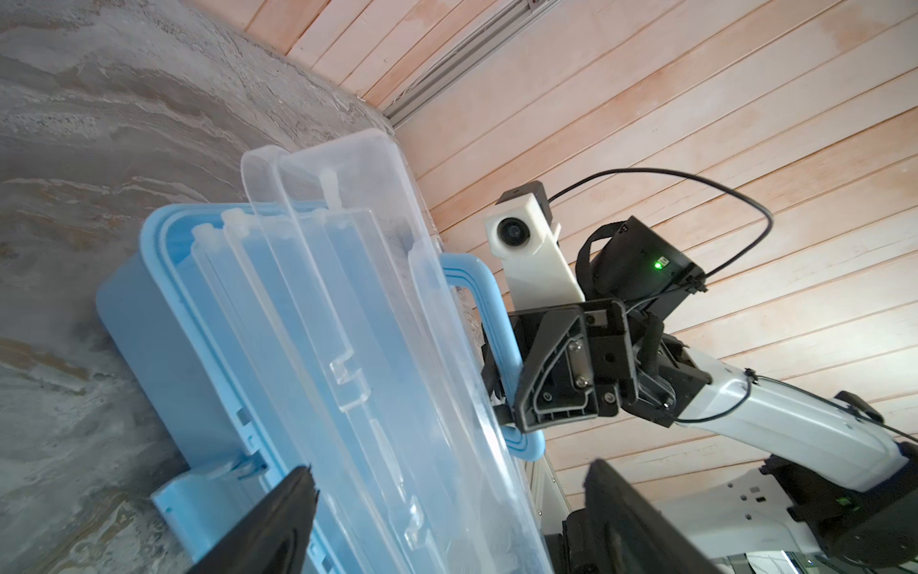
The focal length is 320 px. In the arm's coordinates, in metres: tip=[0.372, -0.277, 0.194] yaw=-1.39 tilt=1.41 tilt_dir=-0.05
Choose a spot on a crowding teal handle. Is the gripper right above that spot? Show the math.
Crowding teal handle: at (476, 280)
Spot straight below the gripper: (154, 565)
Gap right in the image ≈ 0.015 m
Gap up in the image ≈ 0.095 m
Image right, in the arm's axes = (cos(yaw), sin(yaw)) = (cos(-1.39), sin(-1.39)) = (0.180, -0.984)
Image up, in the arm's axes = (-sin(yaw), cos(yaw)) = (0.984, 0.180)
Move = gap right · image right + gap up · image up = 0.015 · (0.180, -0.984) + 0.095 · (0.984, 0.180) = (0.096, 0.002) m
New position = tip + move = (0.372, -0.277) + (0.096, 0.002) = (0.468, -0.275) m
Distance to move = √(0.096² + 0.002²) = 0.096 m
Lined up (within 0.02 m)? 0.096 ≥ 0.02, so no
